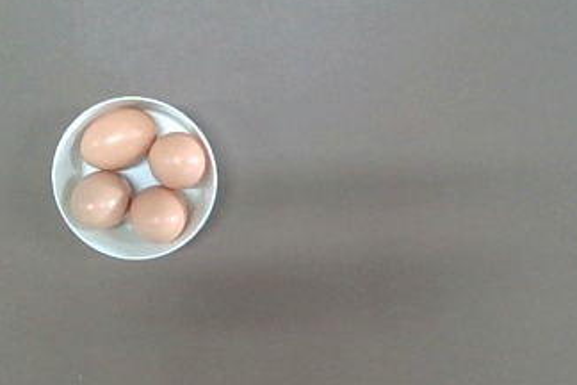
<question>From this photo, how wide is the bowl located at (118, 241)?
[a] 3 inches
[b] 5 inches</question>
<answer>b</answer>
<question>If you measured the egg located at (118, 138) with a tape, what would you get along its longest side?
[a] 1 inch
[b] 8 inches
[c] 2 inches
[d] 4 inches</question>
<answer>c</answer>
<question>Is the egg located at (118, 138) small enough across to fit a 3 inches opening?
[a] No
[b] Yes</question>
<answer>b</answer>
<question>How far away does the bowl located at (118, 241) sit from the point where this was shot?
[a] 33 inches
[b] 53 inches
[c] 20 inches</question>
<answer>c</answer>
